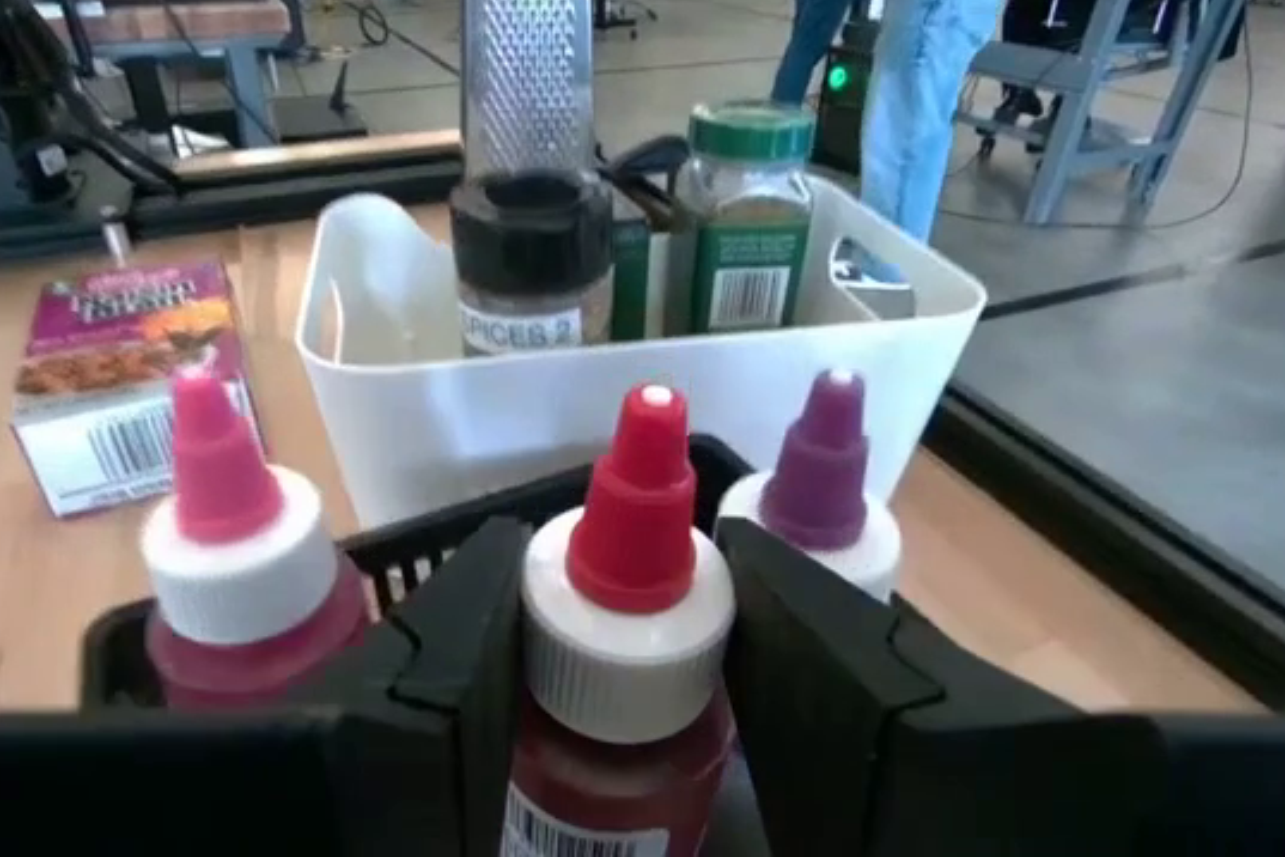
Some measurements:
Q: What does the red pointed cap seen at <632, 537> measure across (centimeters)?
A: 1.1 cm.
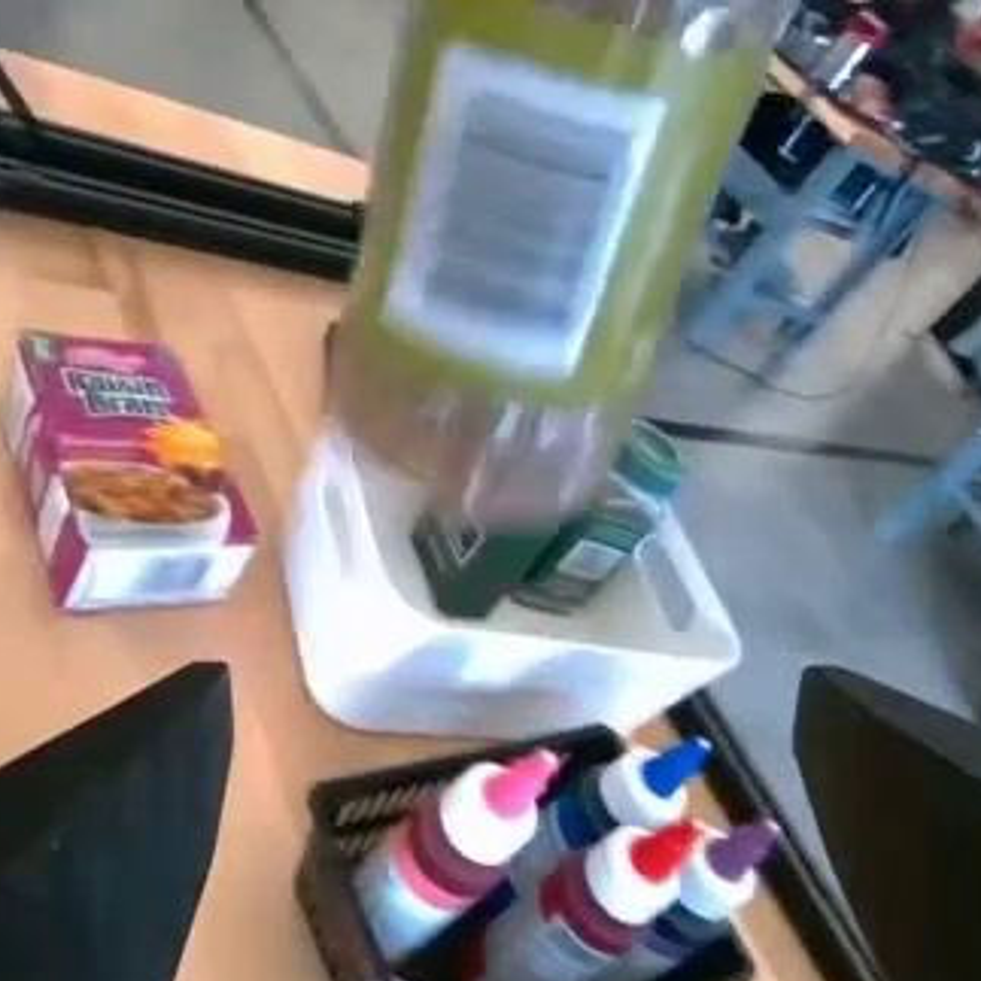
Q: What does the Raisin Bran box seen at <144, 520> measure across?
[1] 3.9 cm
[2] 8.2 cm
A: 2
